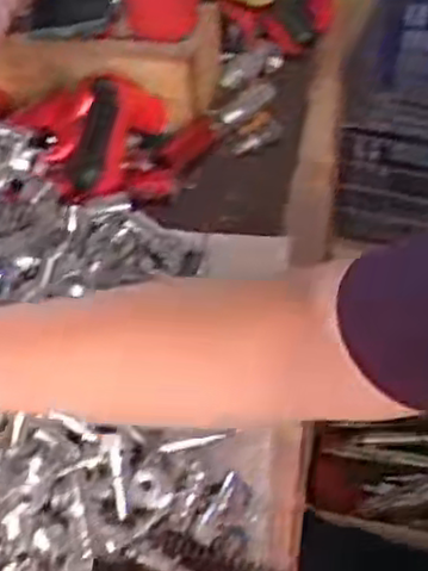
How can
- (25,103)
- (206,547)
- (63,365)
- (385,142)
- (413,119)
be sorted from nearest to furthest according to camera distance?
(63,365)
(206,547)
(25,103)
(385,142)
(413,119)

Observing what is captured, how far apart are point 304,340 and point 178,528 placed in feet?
0.520

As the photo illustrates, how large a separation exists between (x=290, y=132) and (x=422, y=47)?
1.161 meters

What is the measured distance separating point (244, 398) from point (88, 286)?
8.60 inches

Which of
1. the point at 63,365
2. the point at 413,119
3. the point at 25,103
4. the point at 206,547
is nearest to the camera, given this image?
the point at 63,365

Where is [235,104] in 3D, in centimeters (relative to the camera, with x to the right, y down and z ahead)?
(2.1, -17.6, 83.2)

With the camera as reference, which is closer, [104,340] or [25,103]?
[104,340]

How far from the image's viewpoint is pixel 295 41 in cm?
86.8

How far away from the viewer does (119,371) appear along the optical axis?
43.2 cm

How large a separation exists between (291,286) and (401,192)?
1.065 metres

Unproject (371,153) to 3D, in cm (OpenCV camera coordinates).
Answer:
(28.3, -23.8, 153.8)

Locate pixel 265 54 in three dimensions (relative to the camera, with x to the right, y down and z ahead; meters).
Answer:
(0.054, -0.245, 0.911)

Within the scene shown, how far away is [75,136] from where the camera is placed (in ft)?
2.458

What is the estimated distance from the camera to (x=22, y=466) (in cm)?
48.8

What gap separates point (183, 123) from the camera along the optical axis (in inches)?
31.62

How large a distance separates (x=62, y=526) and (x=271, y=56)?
58.5 cm

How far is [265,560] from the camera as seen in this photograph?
510 millimetres

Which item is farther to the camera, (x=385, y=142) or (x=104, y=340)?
(x=385, y=142)

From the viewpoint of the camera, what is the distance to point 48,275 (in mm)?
622

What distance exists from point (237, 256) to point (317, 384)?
25.4 centimetres

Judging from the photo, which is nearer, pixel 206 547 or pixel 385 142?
pixel 206 547

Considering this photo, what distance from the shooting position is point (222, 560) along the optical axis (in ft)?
1.657

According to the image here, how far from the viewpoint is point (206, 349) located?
0.441 metres
